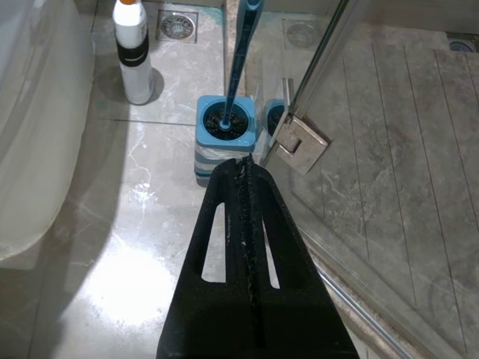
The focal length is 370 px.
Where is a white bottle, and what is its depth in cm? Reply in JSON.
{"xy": [130, 17], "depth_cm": 63.2}
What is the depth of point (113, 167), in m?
0.770
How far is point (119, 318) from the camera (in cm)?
66.7
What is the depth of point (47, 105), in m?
0.589
